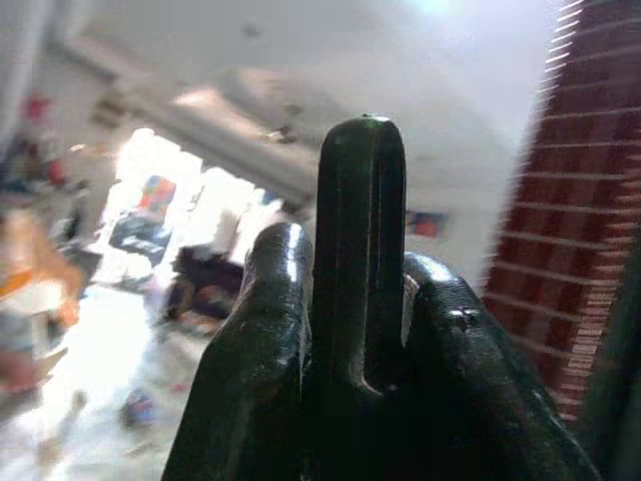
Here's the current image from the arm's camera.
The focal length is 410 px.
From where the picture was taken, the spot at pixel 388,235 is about 73 mm away.
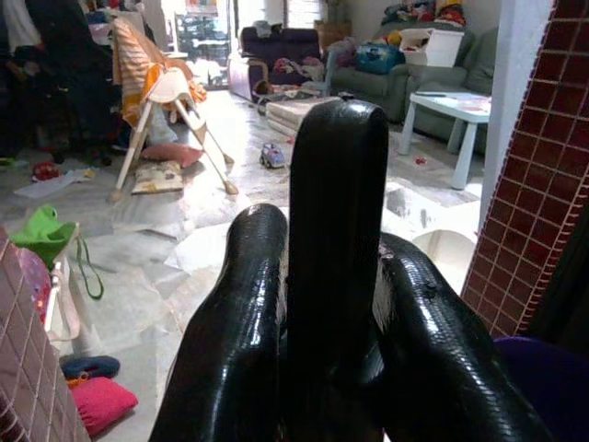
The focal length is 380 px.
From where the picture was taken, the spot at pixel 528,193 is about 788 mm away.
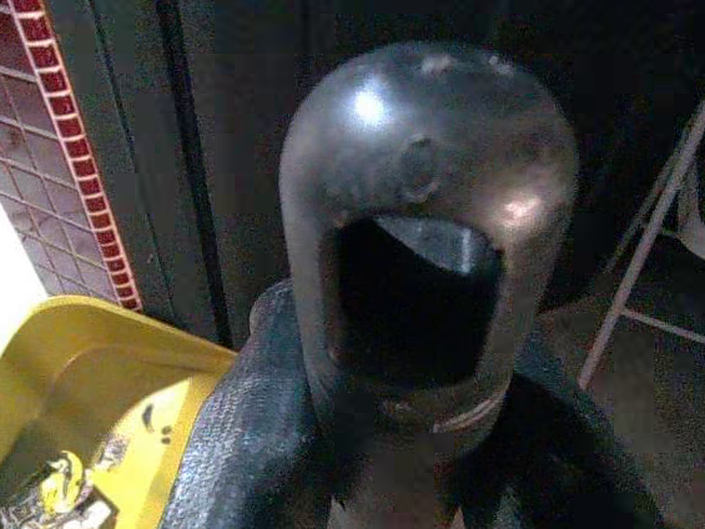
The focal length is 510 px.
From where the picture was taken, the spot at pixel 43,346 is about 523 mm away.
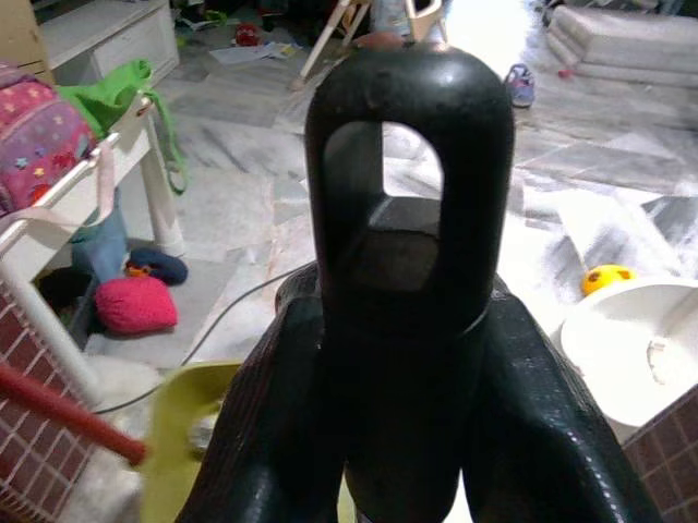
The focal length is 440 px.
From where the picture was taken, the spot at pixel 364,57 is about 58 mm away.
